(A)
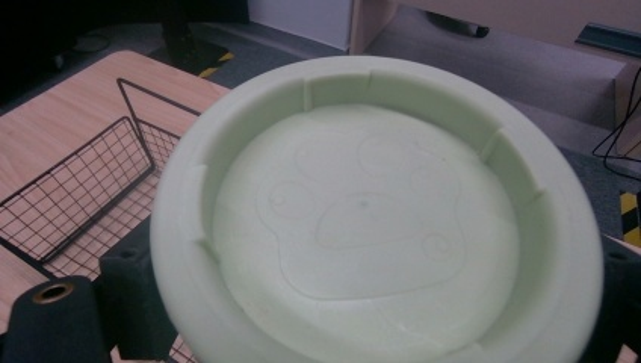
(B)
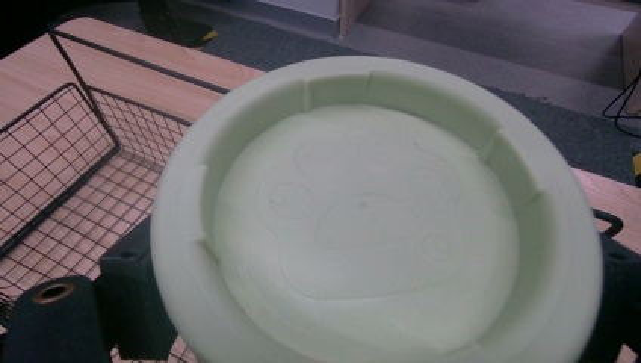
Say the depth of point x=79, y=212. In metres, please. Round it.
0.3
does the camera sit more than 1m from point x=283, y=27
Yep.
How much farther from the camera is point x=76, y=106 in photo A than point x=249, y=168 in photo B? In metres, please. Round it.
0.4
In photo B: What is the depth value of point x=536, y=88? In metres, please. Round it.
1.3
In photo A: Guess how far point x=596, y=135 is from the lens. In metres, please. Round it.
1.3
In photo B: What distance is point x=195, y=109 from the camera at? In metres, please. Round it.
0.4
